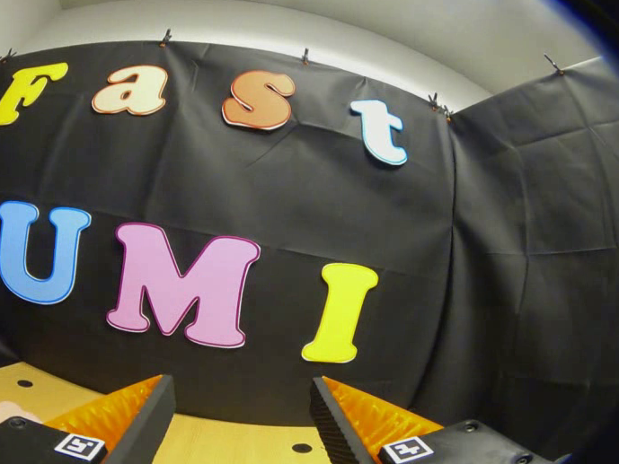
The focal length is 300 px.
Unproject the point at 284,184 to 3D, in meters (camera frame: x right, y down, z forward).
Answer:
(-0.059, -0.134, 0.702)

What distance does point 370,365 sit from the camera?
0.708 meters

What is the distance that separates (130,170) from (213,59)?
19.77 inches

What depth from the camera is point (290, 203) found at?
2.289ft

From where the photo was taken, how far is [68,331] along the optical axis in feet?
1.675

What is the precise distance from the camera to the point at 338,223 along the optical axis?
0.725m

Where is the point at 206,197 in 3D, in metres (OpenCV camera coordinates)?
(-0.239, -0.094, 0.637)

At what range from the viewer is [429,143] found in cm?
89.4

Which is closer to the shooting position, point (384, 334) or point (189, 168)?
point (189, 168)

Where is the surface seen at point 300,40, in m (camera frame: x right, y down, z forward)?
(0.025, -0.884, 0.922)

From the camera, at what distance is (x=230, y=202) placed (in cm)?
65.4

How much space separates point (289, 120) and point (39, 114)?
2.613 ft

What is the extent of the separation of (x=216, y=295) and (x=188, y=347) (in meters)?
0.171

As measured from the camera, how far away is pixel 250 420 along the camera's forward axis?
0.635m

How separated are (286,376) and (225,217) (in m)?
0.483

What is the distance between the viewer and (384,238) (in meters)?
0.759

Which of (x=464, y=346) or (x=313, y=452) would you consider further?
(x=464, y=346)

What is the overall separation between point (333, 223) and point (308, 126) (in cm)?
31.9

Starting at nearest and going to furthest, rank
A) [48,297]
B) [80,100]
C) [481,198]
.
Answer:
[48,297] → [80,100] → [481,198]

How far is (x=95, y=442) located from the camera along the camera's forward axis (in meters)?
0.044

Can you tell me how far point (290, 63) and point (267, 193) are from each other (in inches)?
21.87

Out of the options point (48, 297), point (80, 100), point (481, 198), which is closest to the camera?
point (48, 297)

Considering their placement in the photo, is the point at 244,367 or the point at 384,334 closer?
the point at 244,367
